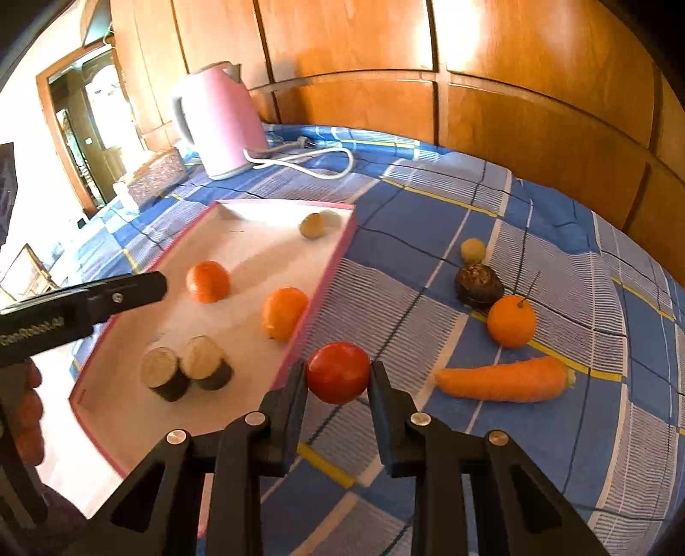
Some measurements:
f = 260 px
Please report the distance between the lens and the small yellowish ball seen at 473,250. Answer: Around 0.219 meters.
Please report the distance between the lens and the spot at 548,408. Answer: Around 0.130 meters.
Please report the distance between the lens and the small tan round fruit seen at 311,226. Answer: Around 0.257 meters.
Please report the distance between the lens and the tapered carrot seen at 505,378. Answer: Around 0.135 meters.
